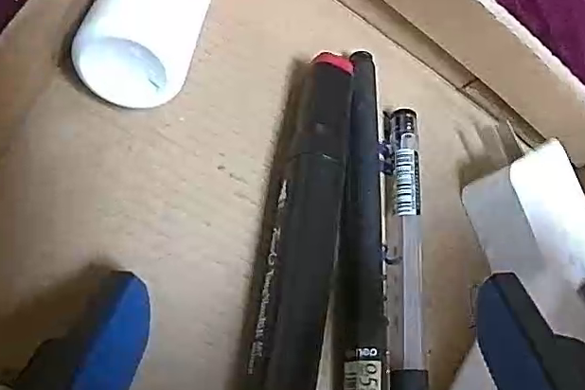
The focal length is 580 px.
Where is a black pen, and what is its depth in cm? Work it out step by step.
Location: (309, 200)
Edge pixels: (255, 321), (324, 331)
Size in pixels = sqrt((324 - 255)**2 + (331 - 321)**2) = 70 px
Physical size ~ 1.6 cm
Depth = focal length * physical size / size in pixels = 580 * 1.6 / 70 = 13.3 cm
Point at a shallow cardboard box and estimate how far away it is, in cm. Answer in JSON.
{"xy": [35, 187], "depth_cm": 11.9}
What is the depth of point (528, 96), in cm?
21.2
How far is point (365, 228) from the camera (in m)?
0.158
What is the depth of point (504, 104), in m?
0.221
